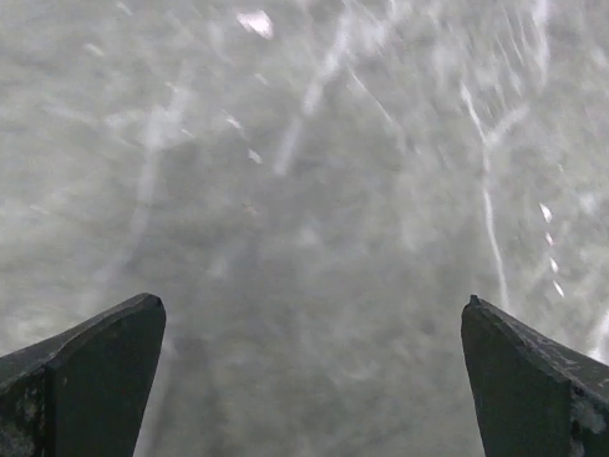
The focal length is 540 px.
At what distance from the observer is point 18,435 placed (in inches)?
3.22

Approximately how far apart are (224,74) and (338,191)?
0.064 metres

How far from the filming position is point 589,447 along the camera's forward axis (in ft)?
0.238

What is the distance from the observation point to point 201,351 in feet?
0.548

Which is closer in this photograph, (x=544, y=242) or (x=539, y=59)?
(x=544, y=242)

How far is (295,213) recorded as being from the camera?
189 mm

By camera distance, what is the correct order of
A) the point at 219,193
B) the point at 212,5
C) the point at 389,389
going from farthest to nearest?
the point at 212,5, the point at 219,193, the point at 389,389

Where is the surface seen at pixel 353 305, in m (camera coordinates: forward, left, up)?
(0.177, -0.016, -0.026)

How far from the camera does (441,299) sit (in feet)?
0.594

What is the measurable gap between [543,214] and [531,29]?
0.092 m

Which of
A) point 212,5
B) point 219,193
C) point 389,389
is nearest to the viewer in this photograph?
point 389,389

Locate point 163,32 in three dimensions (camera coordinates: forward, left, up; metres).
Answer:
(0.214, 0.055, 0.076)

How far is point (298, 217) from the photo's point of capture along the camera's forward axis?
18.8cm

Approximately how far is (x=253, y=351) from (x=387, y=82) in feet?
0.389

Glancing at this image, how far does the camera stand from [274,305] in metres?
0.175

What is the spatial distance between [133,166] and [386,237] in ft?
0.300

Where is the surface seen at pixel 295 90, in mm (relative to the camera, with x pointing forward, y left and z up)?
(209, 3, 53)

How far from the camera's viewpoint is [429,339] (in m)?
0.175

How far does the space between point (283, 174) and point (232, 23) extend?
2.81 inches

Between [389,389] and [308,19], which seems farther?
[308,19]

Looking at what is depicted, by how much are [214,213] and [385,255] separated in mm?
60

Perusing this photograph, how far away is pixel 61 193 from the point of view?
0.183 m

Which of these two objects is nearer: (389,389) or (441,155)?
(389,389)
